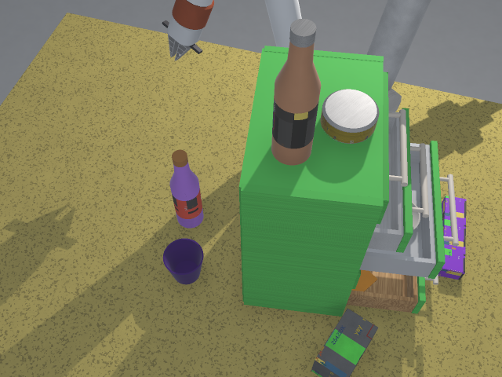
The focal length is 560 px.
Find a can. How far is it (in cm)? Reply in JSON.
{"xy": [349, 116], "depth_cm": 83.0}
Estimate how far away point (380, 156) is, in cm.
83.3
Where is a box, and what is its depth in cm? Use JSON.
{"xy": [344, 346], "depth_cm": 103.8}
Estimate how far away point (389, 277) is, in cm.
117.6
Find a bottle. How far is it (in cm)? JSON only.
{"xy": [186, 192], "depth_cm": 114.0}
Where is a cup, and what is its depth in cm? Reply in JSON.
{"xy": [183, 260], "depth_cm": 121.0}
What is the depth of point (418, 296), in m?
1.093
